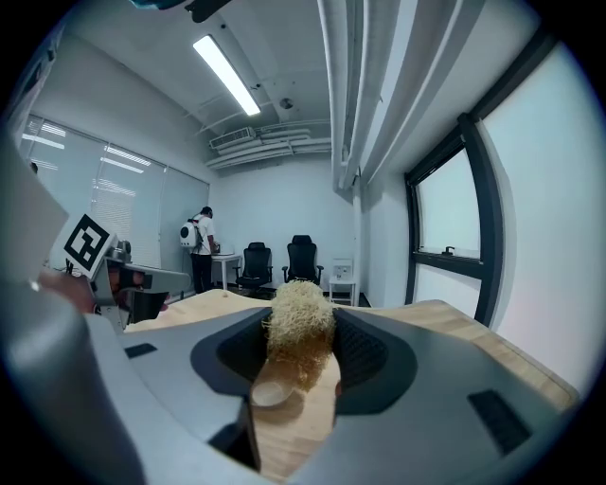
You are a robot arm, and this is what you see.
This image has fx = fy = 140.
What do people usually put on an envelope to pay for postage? A stamp
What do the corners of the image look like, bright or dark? Dark, from the fisheye vignette
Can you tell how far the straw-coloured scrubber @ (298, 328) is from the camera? Around 0.08 m.
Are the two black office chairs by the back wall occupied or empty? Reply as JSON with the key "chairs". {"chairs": "empty"}
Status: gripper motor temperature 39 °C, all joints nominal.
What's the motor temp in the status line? 39 °C
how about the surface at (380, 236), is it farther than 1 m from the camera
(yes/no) yes
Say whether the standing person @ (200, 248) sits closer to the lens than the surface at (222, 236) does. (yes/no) yes
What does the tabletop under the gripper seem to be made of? Light wood
